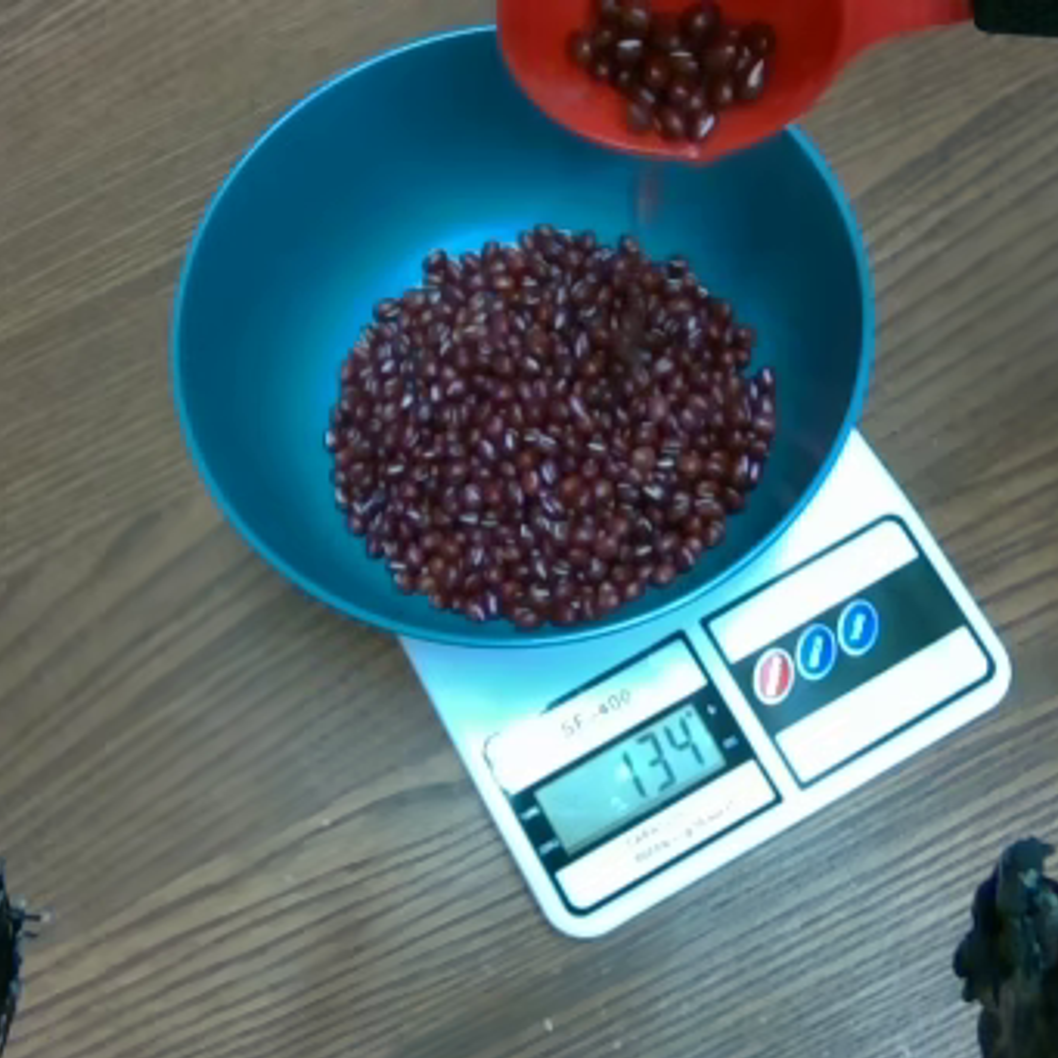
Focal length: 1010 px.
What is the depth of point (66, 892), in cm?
30.9
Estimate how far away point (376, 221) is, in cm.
29.9
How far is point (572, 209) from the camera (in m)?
0.31
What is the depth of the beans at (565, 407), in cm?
29.2
